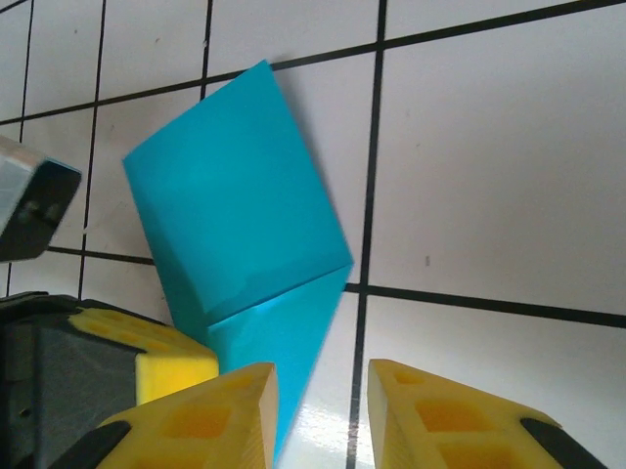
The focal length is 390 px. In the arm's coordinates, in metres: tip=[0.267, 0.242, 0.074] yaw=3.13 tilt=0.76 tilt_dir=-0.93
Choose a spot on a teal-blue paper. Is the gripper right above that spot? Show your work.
Teal-blue paper: at (248, 246)
Where the gripper would land: (403, 344)
Offset right in the picture ≈ -0.068 m
Offset up in the picture ≈ 0.041 m
Picture right, in the arm's axes = (cos(yaw), sin(yaw)) = (cos(3.13), sin(3.13)) = (-1.000, 0.012)
Picture up, in the arm's axes = (-sin(yaw), cos(yaw)) = (-0.012, -1.000)
Move = offset right * picture right + offset up * picture up = -0.068 * (-1.000, 0.012) + 0.041 * (-0.012, -1.000) = (0.068, -0.042) m
Target = tip + move = (0.267, 0.242) + (0.068, -0.042) = (0.335, 0.200) m
Distance to move = sqrt(0.068^2 + (-0.042)^2) = 0.080 m
Lined up (within 0.02 m)? 0.080 >= 0.02, so no
